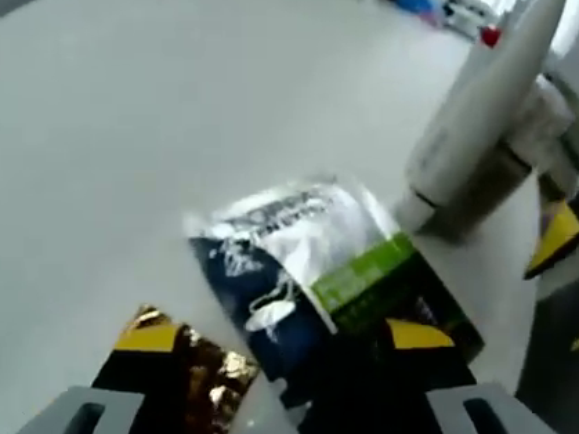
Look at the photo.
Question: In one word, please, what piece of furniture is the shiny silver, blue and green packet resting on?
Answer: Table

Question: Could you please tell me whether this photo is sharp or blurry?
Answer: The photo is rather blurry, and the printing on the items is hard to read.

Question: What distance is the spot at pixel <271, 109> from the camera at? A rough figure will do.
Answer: 23 centimeters

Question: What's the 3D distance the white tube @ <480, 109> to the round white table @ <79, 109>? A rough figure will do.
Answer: 28 centimeters

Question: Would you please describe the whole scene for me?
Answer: A robot gripper with yellow-and-black fingertips is held over a pale, smooth table. Between and near the fingers are a shiny packet in silver, dark blue and green, and a crinkled gold-brown wrapper. A white, elongated object is at the upper right, near the edge of the table.

